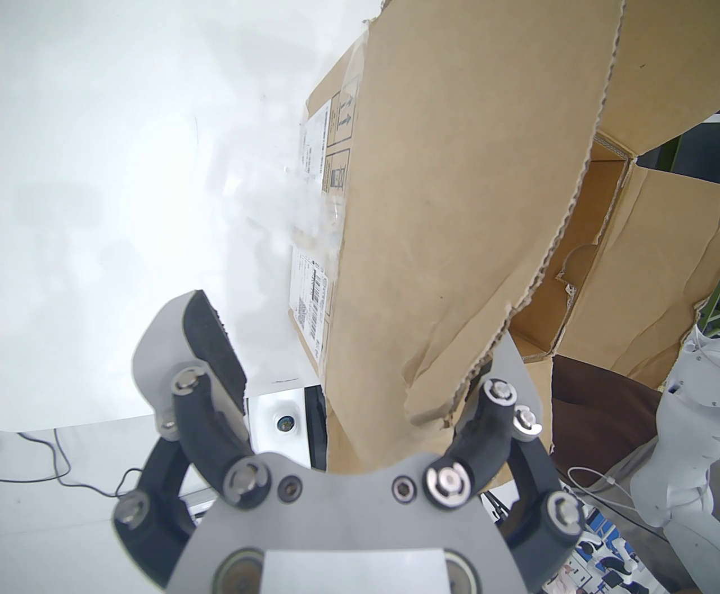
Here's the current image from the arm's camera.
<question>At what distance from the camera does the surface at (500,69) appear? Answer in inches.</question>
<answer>Approximately 3 in.</answer>
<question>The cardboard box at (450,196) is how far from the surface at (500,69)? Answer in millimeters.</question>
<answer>Approximately 34 mm.</answer>
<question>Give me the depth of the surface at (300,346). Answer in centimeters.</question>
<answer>Approximately 37 cm.</answer>
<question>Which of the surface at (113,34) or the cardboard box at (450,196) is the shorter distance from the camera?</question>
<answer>The cardboard box at (450,196).</answer>
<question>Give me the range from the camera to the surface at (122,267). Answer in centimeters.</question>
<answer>Approximately 26 cm.</answer>
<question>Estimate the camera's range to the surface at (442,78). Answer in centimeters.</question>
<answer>Approximately 8 cm.</answer>
